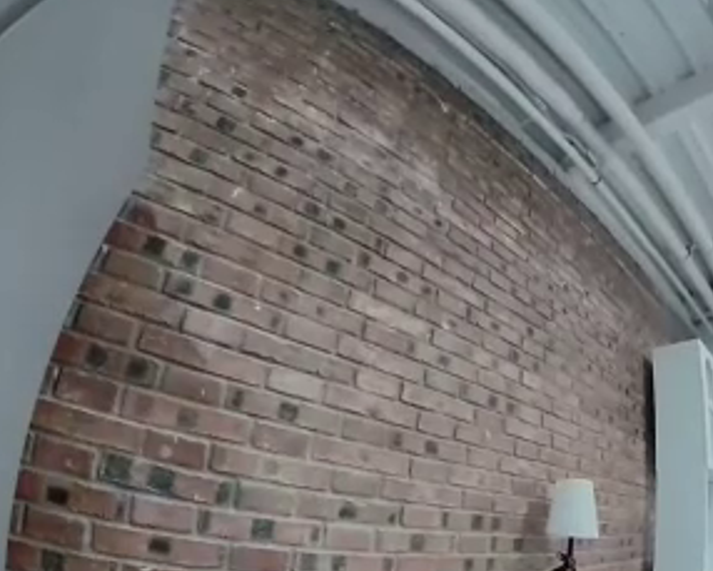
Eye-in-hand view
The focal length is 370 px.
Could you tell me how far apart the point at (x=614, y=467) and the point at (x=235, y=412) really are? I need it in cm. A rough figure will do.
142 centimeters
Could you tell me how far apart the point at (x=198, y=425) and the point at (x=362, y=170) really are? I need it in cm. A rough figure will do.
75 centimeters
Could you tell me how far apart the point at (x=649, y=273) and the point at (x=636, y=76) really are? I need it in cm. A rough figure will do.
116 centimeters
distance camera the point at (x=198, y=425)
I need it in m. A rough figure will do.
0.66 meters
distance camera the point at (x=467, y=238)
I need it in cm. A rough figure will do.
118 centimeters
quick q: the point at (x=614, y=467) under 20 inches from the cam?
No
